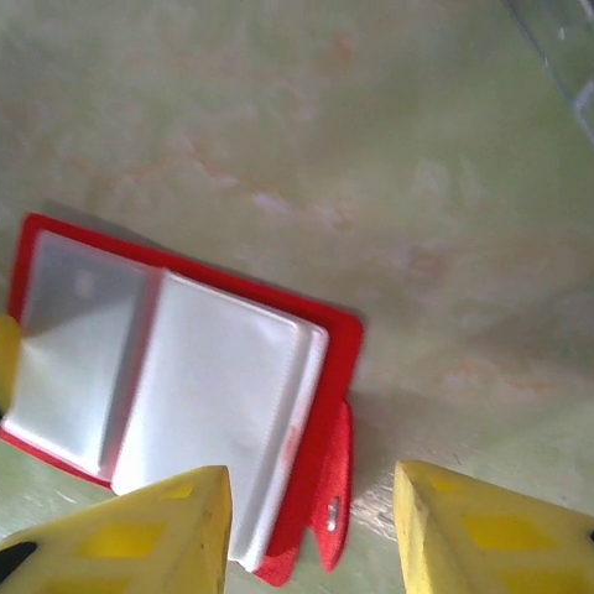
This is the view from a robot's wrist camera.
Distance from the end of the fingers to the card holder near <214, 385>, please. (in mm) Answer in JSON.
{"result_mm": 103}
